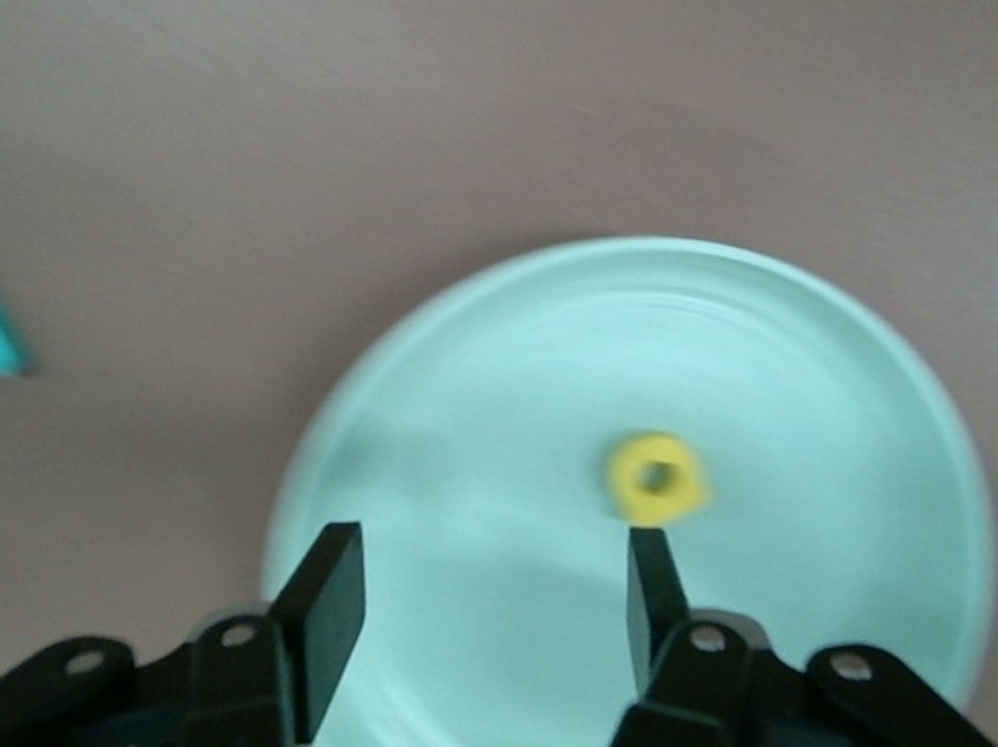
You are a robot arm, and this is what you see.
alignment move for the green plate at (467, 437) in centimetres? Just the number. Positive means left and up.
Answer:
(1.3, 0.8)
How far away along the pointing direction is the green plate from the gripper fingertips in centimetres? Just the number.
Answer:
6.4
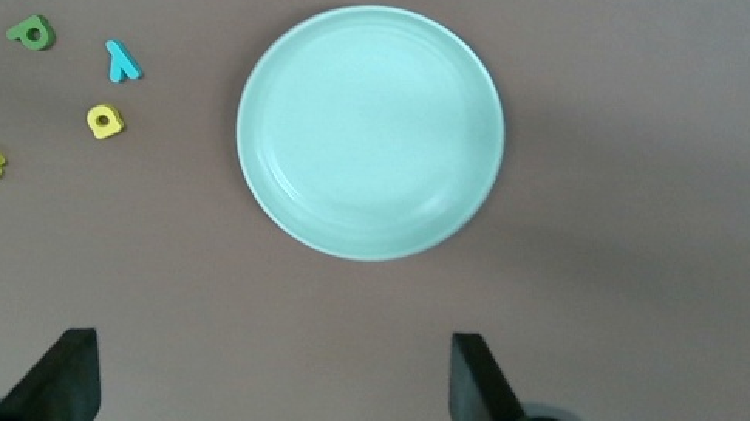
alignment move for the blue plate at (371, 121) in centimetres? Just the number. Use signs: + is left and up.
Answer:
(-5.5, 2.9)
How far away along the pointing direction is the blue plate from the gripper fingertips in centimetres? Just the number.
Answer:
30.9
